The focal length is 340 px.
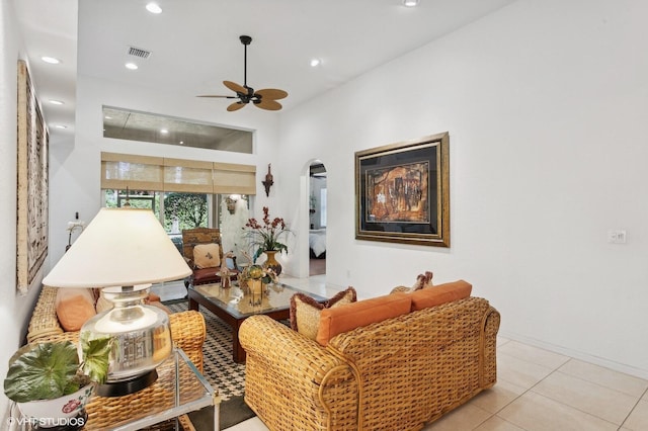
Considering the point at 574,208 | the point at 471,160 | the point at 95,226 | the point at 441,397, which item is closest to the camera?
the point at 95,226

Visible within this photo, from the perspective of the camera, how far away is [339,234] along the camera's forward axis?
5.74 m

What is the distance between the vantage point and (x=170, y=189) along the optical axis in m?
6.07

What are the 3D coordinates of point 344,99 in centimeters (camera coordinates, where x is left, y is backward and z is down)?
(-35, -564, -194)

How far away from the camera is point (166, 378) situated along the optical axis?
1.67m

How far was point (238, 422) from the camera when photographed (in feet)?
7.02

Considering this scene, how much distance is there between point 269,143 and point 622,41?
5734 mm

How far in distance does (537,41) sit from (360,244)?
3336 mm

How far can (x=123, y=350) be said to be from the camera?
1.35 m

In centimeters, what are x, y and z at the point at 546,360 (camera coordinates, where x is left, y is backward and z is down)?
(-201, -305, 132)

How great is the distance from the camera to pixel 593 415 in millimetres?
2223

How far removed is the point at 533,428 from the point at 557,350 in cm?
146

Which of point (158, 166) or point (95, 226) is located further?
point (158, 166)

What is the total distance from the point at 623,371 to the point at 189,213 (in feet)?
20.8

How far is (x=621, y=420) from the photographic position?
2.17 m

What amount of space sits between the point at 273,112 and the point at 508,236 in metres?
5.32

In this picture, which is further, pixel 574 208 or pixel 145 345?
pixel 574 208

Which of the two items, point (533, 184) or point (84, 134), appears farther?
point (84, 134)

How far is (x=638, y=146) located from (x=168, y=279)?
3581 mm

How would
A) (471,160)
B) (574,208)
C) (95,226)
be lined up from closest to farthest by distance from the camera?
(95,226) < (574,208) < (471,160)

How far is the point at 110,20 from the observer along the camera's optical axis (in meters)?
3.82

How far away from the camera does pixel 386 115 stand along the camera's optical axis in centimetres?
493

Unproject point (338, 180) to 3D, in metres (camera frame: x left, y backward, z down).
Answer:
(-0.25, -5.76, -0.60)
